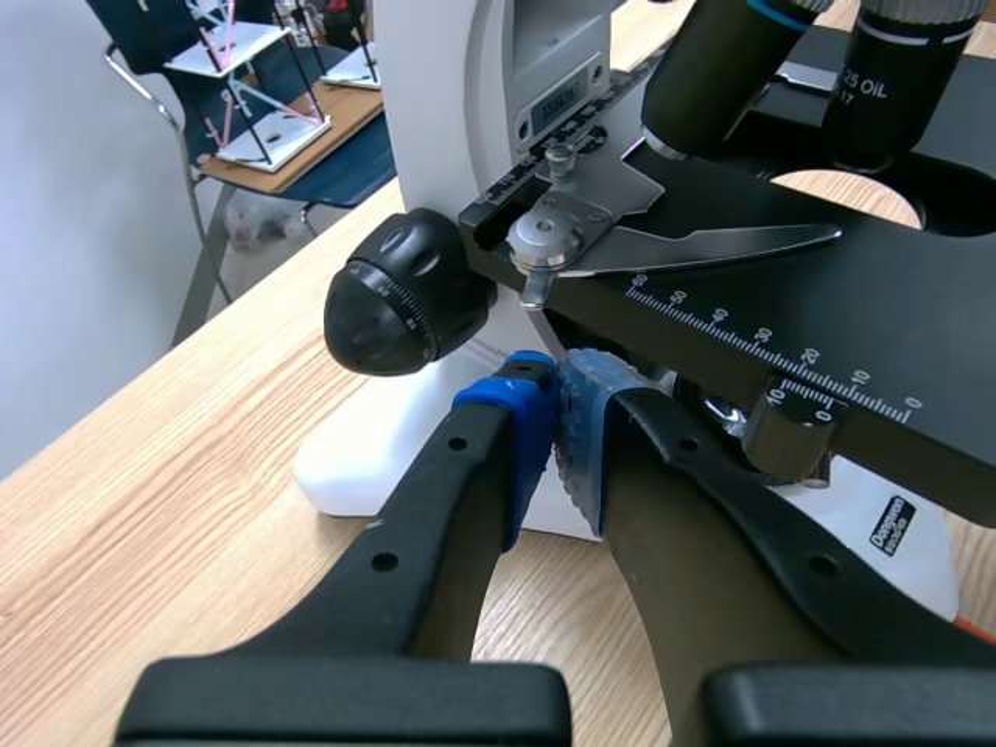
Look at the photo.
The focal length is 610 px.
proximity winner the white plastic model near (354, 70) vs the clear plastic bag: white plastic model
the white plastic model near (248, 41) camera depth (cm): 95
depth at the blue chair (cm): 93
